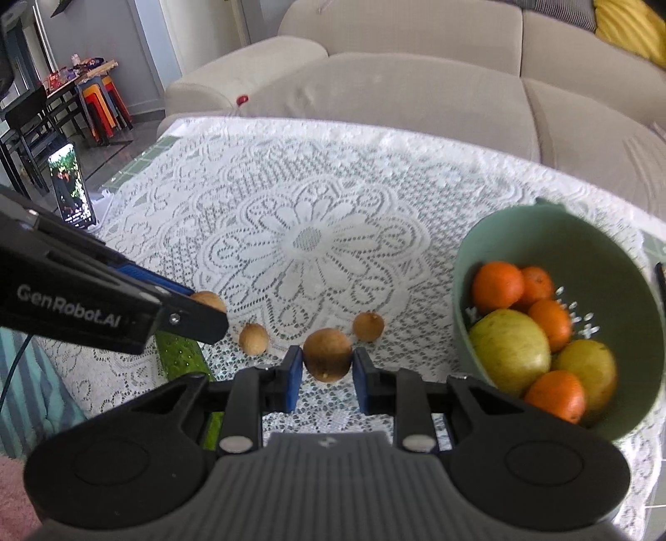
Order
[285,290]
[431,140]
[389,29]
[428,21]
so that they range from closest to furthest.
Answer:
[285,290] < [431,140] < [428,21] < [389,29]

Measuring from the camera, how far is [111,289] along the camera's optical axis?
0.07 m

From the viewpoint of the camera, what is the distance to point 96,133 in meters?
1.97

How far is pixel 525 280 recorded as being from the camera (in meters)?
0.23

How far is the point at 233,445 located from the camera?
0.184ft

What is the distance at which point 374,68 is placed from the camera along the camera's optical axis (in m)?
0.74

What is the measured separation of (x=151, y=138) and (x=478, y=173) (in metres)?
2.27

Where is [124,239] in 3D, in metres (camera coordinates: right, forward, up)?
(-0.314, 0.404, 0.064)

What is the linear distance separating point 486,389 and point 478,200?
343 mm

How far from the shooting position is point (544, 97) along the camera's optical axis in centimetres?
59.2

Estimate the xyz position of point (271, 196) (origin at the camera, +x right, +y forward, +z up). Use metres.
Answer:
(-0.076, 0.407, 0.114)

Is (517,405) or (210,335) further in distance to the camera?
(210,335)

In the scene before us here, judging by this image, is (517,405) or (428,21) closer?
(517,405)

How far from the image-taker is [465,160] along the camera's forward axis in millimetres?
417

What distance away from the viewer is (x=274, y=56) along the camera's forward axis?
0.87 meters

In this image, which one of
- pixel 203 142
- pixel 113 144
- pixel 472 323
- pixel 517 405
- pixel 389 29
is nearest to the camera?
pixel 517 405

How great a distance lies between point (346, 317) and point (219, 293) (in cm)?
13.7

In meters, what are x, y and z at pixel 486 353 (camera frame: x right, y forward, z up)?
(0.106, 0.186, -0.049)

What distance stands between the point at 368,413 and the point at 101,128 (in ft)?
9.82

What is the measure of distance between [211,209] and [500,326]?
1.237 ft

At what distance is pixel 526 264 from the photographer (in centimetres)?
25.1

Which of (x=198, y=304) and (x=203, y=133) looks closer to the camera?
(x=198, y=304)

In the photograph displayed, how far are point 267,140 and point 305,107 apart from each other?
173mm
